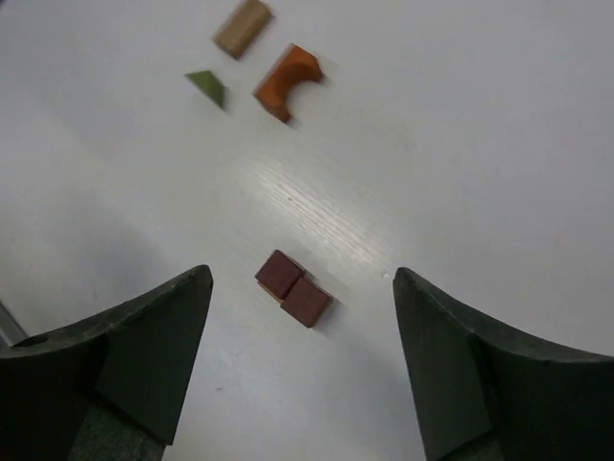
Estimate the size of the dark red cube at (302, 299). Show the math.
Physical span ≈ 3.1 cm
Endpoints: (289, 291), (322, 313)
Span in the image = √((322 − 289)² + (313 − 291)²) = 40 px
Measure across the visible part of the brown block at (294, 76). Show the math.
Physical span ≈ 6.3 cm
Endpoints: (267, 110), (312, 55)
Span in the image = √((312 − 267)² + (110 − 55)²) = 71 px
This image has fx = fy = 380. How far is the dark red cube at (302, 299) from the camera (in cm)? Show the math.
Depth = focal length × physical span ÷ span in the image = 380 × 3.1 ÷ 40 = 29.4 cm
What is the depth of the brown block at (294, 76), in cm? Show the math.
Depth = focal length × physical span ÷ span in the image = 380 × 6.3 ÷ 71 = 33.7 cm
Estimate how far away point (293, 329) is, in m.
0.32
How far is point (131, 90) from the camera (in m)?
0.42
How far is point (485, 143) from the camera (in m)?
0.31
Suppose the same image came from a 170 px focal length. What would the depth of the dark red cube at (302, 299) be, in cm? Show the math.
Depth = focal length × physical span ÷ span in the image = 170 × 3.1 ÷ 40 = 13.2 cm
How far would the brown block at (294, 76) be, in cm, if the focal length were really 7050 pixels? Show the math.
Depth = focal length × physical span ÷ span in the image = 7050 × 6.3 ÷ 71 = 625.6 cm
